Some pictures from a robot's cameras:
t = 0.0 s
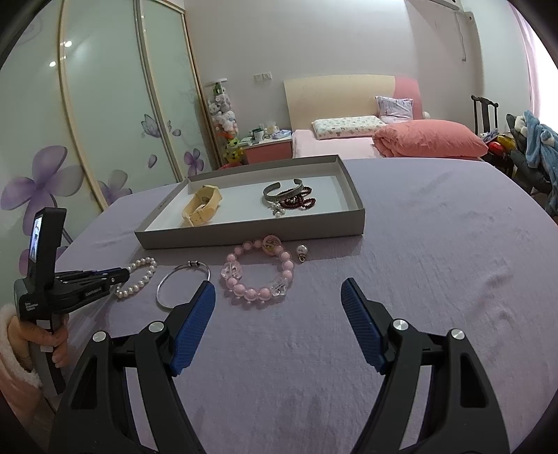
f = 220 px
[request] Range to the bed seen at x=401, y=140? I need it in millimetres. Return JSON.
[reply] {"estimate_mm": 942}
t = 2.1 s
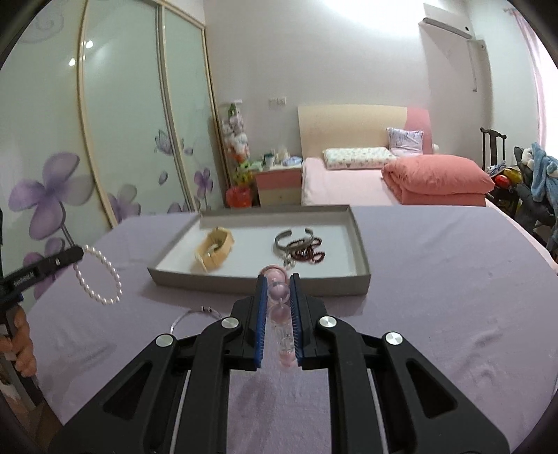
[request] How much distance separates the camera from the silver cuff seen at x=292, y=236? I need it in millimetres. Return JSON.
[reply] {"estimate_mm": 393}
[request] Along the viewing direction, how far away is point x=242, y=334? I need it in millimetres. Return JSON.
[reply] {"estimate_mm": 76}
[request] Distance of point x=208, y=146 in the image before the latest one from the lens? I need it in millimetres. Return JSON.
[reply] {"estimate_mm": 2104}
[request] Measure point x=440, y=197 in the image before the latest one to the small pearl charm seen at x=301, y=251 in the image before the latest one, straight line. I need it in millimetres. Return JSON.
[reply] {"estimate_mm": 252}
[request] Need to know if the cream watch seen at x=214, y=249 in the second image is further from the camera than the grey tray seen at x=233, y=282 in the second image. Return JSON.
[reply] {"estimate": true}
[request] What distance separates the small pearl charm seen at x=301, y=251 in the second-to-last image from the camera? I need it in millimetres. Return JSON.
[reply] {"estimate_mm": 227}
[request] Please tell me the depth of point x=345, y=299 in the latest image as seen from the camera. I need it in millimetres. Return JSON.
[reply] {"estimate_mm": 249}
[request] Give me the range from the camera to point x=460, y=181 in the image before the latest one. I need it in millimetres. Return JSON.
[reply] {"estimate_mm": 302}
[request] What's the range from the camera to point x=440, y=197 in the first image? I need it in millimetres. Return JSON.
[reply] {"estimate_mm": 272}
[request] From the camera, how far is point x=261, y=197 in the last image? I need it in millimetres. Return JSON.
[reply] {"estimate_mm": 2136}
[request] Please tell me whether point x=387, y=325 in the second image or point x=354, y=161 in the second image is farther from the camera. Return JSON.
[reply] {"estimate": "point x=354, y=161 in the second image"}
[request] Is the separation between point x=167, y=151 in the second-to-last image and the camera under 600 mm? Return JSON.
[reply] {"estimate": false}
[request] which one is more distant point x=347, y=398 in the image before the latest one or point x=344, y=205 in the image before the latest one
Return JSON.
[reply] {"estimate": "point x=344, y=205 in the image before the latest one"}
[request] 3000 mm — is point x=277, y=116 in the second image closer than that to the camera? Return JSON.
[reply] {"estimate": true}
